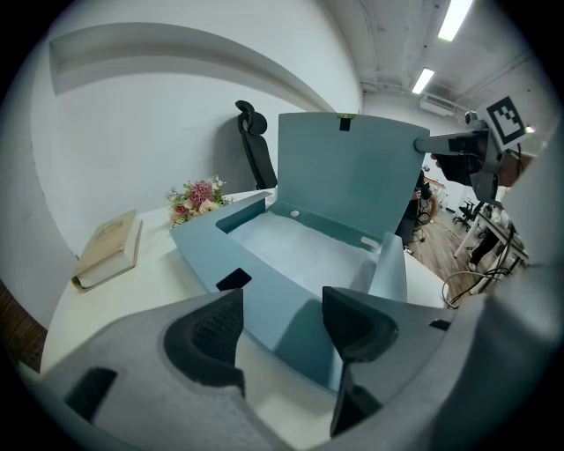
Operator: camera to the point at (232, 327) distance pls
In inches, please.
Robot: 2.8 in
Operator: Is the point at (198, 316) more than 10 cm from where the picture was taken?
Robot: no
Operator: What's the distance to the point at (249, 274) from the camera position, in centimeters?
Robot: 12.8 cm
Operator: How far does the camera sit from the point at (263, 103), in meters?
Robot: 0.772 m
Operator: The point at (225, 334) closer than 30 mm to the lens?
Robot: no
